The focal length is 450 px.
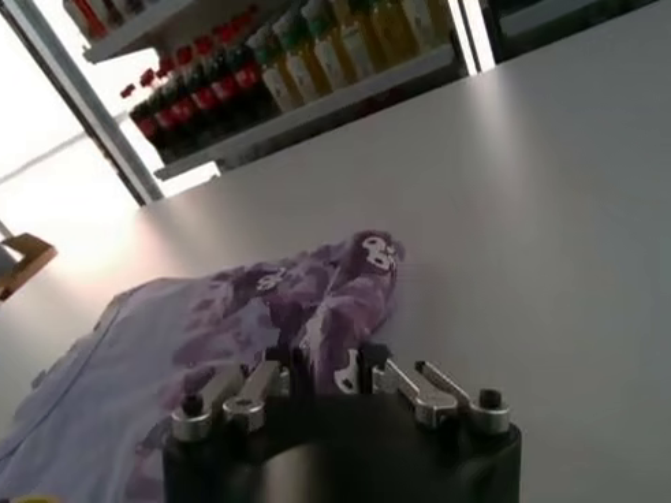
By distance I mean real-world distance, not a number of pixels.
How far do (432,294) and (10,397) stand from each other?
39.4 cm

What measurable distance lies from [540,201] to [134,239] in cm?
51.8

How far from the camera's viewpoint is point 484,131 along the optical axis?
15.17 inches

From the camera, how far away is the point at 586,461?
0.512ft

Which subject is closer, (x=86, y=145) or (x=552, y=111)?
(x=552, y=111)

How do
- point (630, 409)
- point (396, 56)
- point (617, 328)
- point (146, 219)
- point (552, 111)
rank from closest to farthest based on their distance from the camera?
point (630, 409) → point (617, 328) → point (552, 111) → point (146, 219) → point (396, 56)

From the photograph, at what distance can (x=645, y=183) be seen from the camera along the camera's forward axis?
250mm

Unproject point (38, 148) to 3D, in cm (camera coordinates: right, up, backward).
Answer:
(-154.2, 53.6, -227.8)

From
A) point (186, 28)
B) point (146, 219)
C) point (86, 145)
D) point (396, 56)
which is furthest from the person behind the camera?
point (86, 145)

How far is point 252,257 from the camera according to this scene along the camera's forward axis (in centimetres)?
39.6

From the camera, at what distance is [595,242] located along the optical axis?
0.762 feet

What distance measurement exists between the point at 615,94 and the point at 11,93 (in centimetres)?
258.6

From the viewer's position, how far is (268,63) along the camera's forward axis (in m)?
1.097

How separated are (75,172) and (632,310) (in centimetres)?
262.1

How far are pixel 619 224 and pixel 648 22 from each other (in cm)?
29.0

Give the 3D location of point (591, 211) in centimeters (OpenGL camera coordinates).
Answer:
(13.8, 2.2, -25.1)

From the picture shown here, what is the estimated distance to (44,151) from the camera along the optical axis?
7.455ft

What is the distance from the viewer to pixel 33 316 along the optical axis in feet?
1.800

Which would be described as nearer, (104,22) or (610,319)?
(610,319)

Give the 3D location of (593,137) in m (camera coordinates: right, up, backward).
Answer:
(0.170, 0.075, -0.307)

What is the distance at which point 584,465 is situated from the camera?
0.509 ft

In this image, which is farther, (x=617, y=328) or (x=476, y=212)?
(x=476, y=212)

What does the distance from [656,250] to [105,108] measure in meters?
2.242
